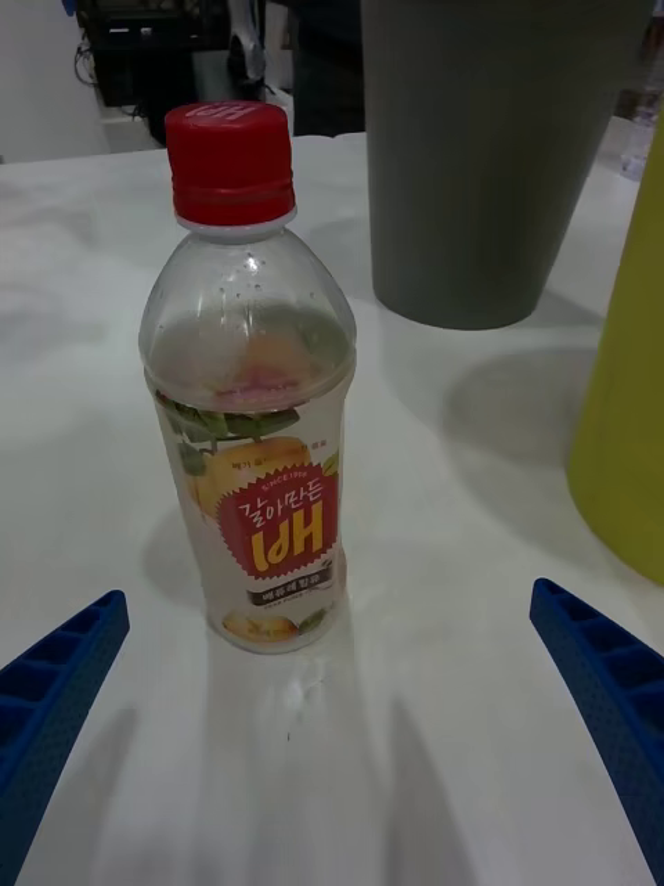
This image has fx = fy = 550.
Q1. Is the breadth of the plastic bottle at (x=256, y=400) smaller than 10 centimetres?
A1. yes

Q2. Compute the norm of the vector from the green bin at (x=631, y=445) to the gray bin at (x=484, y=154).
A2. Between the green bin at (x=631, y=445) and the gray bin at (x=484, y=154), the distance is 222 millimetres.

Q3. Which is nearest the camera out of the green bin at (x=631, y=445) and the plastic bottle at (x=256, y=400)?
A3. Checking the green bin at (x=631, y=445) against the plastic bottle at (x=256, y=400), the one with less depth is the plastic bottle.

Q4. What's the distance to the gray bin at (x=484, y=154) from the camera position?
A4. The camera is separated from the gray bin at (x=484, y=154) by 358 millimetres.

